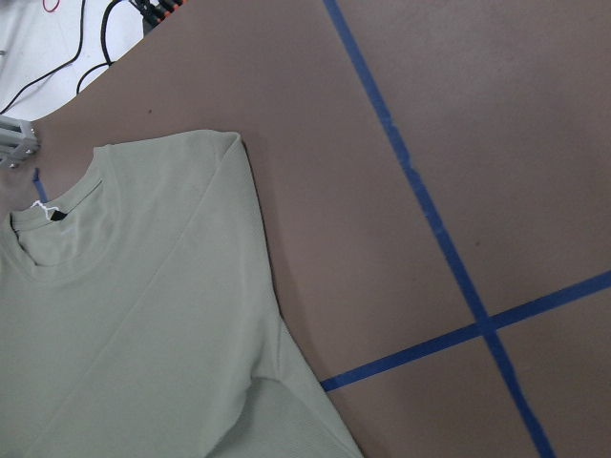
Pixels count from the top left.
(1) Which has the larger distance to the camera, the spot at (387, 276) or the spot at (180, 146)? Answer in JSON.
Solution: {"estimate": "spot at (180, 146)"}
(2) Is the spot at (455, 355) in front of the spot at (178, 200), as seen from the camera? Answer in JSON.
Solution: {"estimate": true}
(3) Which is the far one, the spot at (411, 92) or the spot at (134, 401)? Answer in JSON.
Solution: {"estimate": "spot at (134, 401)"}
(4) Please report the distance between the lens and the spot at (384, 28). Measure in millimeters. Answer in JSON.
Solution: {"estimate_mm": 369}
